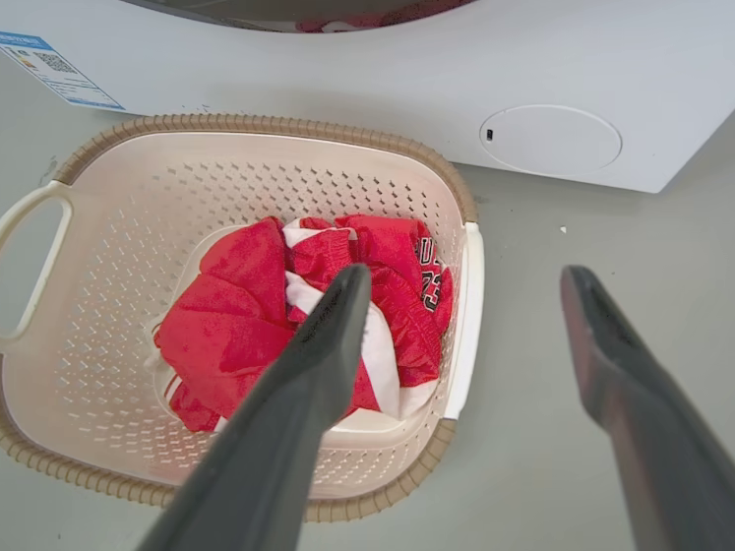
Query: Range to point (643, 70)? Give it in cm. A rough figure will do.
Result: 27
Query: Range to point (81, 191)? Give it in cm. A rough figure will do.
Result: 38
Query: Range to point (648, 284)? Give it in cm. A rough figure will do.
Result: 41
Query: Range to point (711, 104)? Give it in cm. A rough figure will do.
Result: 28
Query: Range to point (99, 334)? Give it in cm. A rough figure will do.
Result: 42
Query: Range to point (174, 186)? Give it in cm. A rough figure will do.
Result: 43
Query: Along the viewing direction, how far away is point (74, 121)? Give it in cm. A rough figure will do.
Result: 60
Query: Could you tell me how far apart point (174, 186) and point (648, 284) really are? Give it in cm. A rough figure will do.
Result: 42
